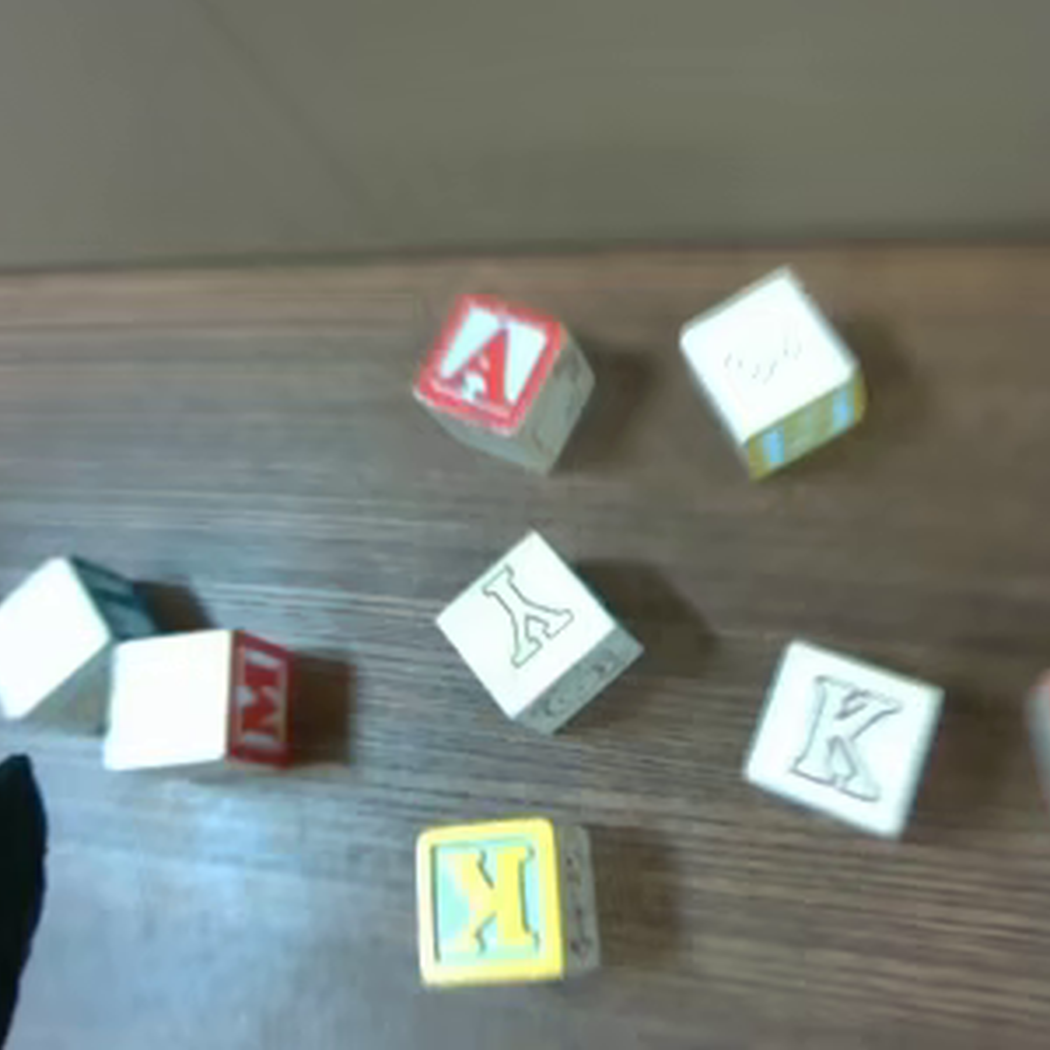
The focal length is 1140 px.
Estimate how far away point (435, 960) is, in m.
0.22
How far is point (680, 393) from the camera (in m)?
0.29
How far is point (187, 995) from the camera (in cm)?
26.4
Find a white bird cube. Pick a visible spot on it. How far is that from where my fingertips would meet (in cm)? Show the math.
Where the fingertips would meet: at (567, 833), depth ≈ 9.5 cm
White bird cube: at (547, 649), depth ≈ 24.2 cm
Ahead = object depth − fingertip depth = 24.2 − 9.5 = 14.7 cm
Right of the fingertips ≈ -0.5 cm
Down from the fingertips ≈ 1.5 cm
Distance = √(ahead² + right² + down²) = √(14.7² + (-0.5)² + 1.5²) = 14.8 cm
